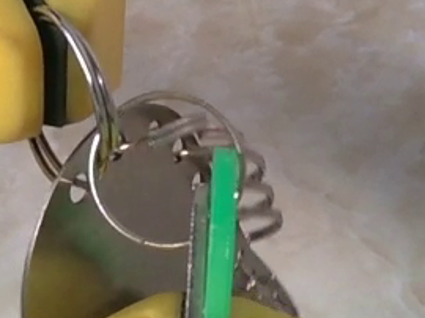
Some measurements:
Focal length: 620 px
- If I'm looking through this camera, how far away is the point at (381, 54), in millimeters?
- 451 mm
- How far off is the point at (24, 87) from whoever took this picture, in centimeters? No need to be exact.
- 8 cm
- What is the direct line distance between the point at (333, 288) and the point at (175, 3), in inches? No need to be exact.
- 13 in
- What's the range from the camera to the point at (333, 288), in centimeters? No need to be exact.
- 33 cm
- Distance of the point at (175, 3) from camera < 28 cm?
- no
